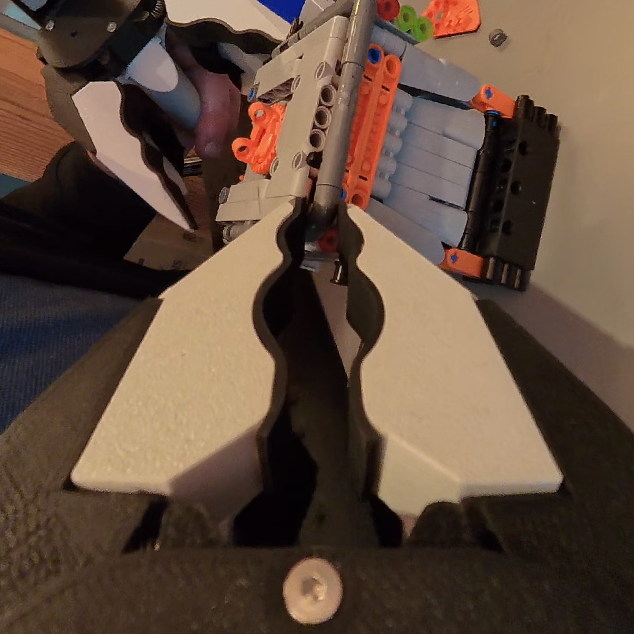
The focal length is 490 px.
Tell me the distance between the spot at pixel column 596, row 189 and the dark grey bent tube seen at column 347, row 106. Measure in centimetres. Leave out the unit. 10.5
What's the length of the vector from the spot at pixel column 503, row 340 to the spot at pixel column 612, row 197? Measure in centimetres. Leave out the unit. 12.6
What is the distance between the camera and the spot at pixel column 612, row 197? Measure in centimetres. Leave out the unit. 17.5
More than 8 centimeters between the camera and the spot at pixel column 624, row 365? Yes
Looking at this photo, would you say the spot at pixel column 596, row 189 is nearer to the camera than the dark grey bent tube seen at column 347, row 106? No
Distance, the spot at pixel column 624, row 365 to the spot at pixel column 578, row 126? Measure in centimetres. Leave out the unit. 9.7
